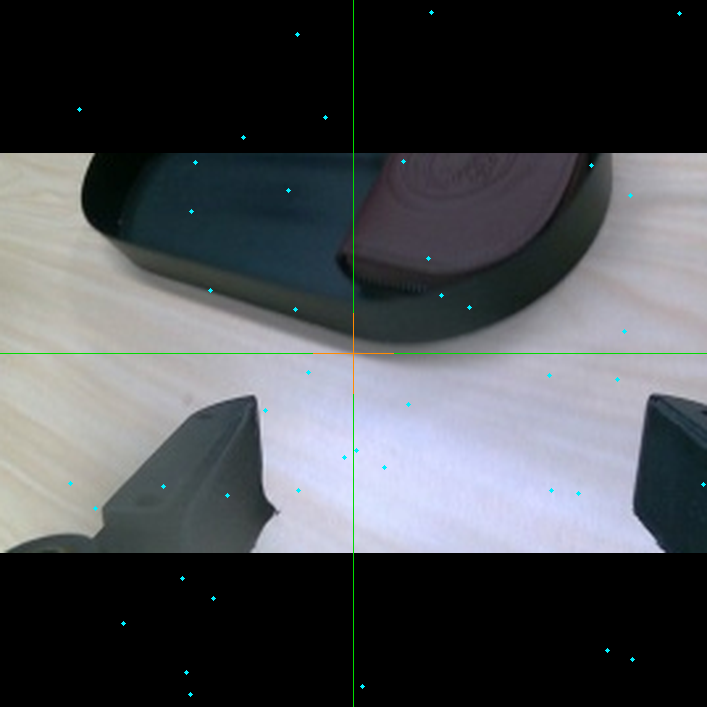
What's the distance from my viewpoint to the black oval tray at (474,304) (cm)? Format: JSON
{"result_cm": 20.6}
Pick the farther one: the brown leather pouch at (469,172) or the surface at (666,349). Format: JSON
{"result": "brown leather pouch at (469,172)"}
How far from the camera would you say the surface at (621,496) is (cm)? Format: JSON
{"result_cm": 16.6}
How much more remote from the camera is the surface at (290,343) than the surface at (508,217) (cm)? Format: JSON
{"result_cm": 5.1}
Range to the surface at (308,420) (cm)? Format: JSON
{"result_cm": 23.0}
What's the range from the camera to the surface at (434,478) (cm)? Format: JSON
{"result_cm": 19.4}
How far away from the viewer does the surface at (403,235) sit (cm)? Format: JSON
{"result_cm": 22.3}
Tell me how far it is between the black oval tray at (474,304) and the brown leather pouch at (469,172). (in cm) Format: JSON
{"result_cm": 5.5}
